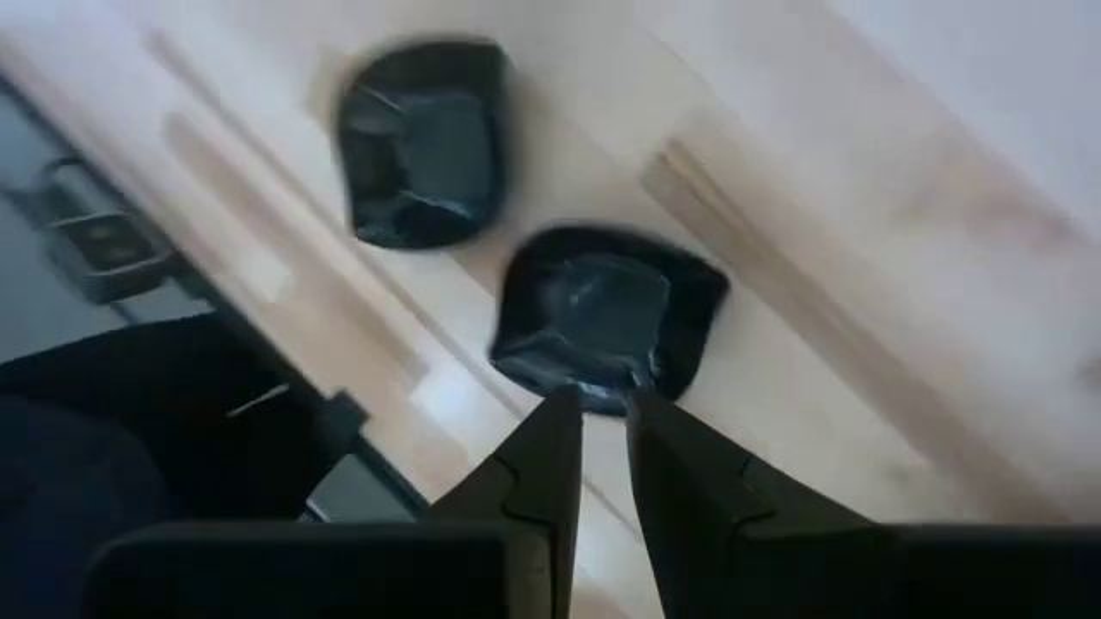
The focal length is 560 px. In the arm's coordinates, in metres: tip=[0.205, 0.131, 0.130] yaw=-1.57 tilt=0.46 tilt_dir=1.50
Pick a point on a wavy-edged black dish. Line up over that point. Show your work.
Wavy-edged black dish: pixel (613, 298)
Where the gripper would land: (725, 263)
Error right in the image ~ -0.040 m
Error up in the image ~ -0.016 m
Image right, in the arm's axes = (cos(yaw), sin(yaw)) = (cos(-1.57), sin(-1.57)) = (0.001, -1.000)
Image up, in the arm's axes = (-sin(yaw), cos(yaw)) = (1.000, 0.001)
Move = error right * image right + error up * image up = -0.040 * (0.001, -1.000) + (-0.016) * (1.000, 0.001) = (-0.016, 0.040) m
Goal = tip + move = (0.205, 0.131) + (-0.016, 0.040) = (0.189, 0.171) m
Distance to move = sqrt((-0.016)**2 + 0.040**2) = 0.043 m
Lined up to begin with (within 0.02 m)? 0.043 >= 0.02, so no
